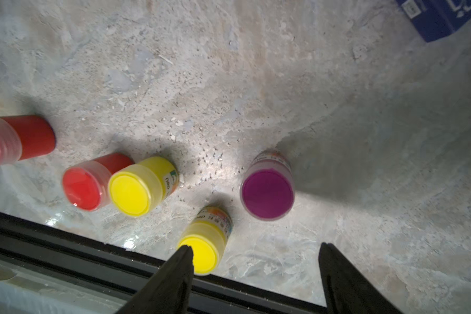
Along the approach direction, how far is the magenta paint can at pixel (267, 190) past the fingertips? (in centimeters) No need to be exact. The magenta paint can at pixel (267, 190): 2 centimeters.
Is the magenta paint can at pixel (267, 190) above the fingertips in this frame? Yes.
